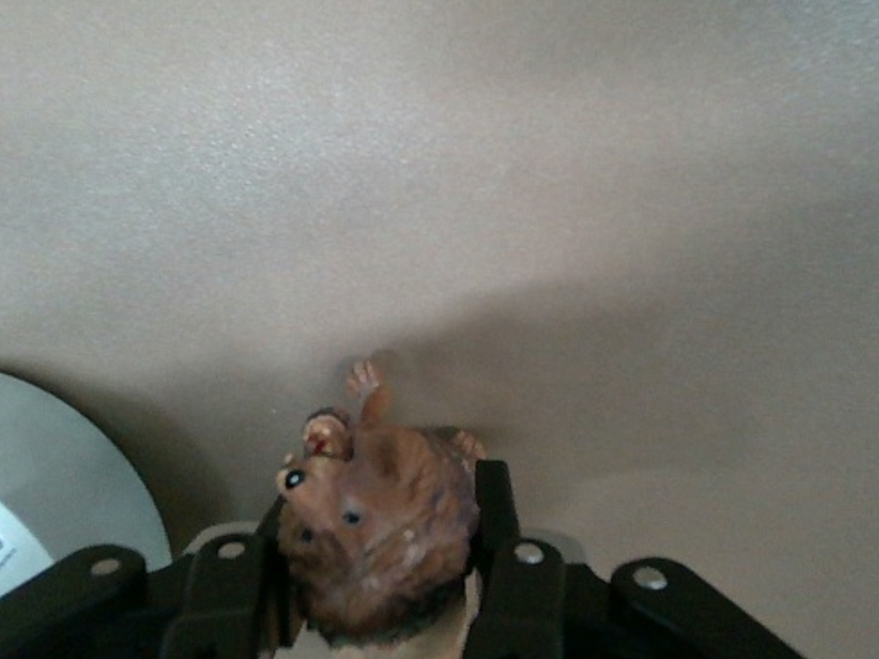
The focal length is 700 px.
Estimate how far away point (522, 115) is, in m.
0.157
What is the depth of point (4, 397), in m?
0.183
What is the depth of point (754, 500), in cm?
17.4
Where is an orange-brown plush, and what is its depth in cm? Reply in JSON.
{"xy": [381, 515], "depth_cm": 11.4}
